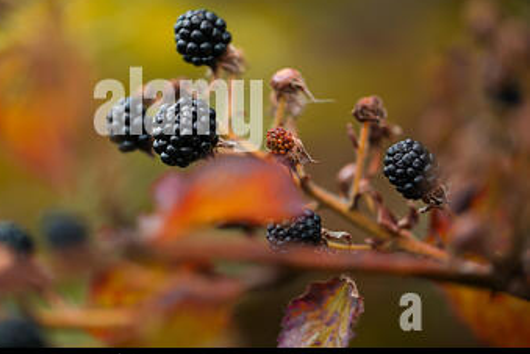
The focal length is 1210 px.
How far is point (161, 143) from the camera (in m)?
0.302
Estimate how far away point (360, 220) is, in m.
0.310
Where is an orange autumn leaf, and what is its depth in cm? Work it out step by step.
Location: (222, 196)
Opposite edges: (144, 220), (293, 185)
Apparent size = √((293 − 144)² + (220 − 185)²) = 153 px
Real size ≈ 3.5 cm
Distance from the camera = focal length × real size / apparent size = 1210 × 3.5 / 153 = 27.7 cm
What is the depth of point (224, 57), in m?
0.322
